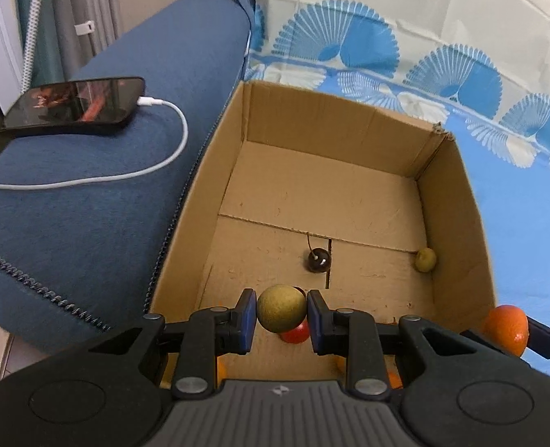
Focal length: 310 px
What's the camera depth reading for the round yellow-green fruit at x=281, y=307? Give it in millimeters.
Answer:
129
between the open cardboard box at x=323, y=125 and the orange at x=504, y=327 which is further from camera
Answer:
open cardboard box
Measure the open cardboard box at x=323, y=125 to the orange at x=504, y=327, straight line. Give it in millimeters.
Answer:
319
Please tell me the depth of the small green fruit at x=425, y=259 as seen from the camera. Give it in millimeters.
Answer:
327
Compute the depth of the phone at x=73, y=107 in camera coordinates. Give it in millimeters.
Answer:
227
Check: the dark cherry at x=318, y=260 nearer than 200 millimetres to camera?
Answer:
No.
